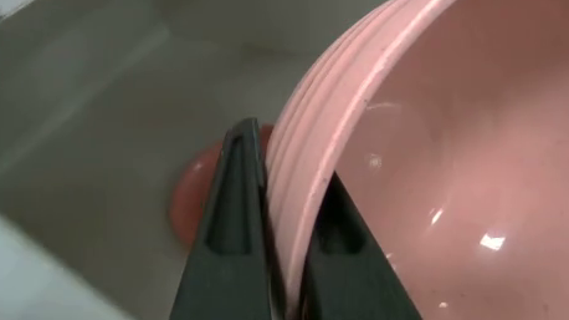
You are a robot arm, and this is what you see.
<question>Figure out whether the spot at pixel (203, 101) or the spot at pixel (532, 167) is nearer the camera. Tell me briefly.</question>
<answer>Should be the spot at pixel (532, 167).</answer>
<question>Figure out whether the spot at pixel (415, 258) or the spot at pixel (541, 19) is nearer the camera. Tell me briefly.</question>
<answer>Should be the spot at pixel (541, 19).</answer>
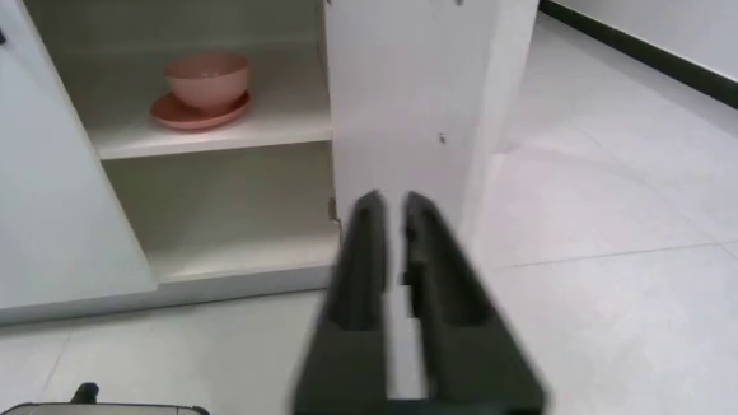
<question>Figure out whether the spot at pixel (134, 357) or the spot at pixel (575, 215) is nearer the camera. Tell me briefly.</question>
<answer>Should be the spot at pixel (134, 357).</answer>
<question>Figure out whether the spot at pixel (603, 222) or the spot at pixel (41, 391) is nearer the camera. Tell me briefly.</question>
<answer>Should be the spot at pixel (41, 391).</answer>
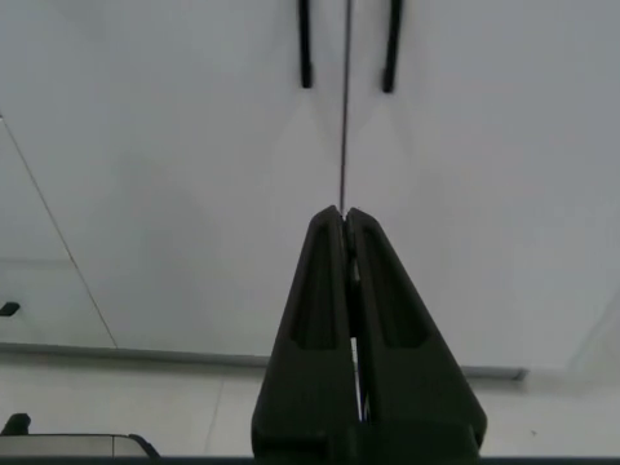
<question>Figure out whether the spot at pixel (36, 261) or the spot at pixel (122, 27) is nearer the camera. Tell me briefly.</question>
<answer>Should be the spot at pixel (122, 27).</answer>
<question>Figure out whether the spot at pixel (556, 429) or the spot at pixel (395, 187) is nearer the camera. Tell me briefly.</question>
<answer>Should be the spot at pixel (395, 187).</answer>
